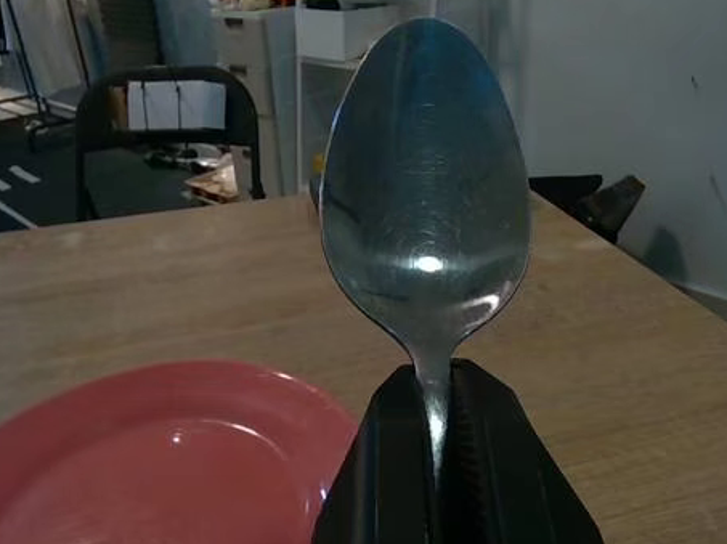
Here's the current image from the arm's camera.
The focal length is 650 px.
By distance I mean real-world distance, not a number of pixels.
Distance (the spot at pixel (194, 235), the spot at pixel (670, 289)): 0.405 meters.
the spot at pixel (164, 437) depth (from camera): 0.343 meters.
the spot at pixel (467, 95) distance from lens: 0.130 meters.
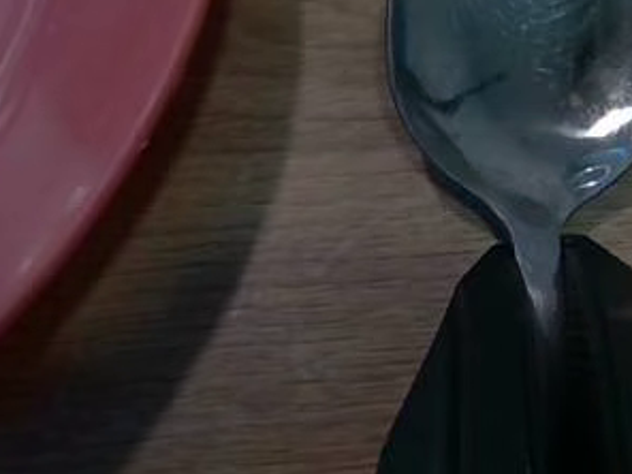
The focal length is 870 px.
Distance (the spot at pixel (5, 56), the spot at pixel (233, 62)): 0.027 meters.
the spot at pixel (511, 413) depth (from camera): 0.075 meters.
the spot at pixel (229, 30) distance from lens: 0.118 meters.
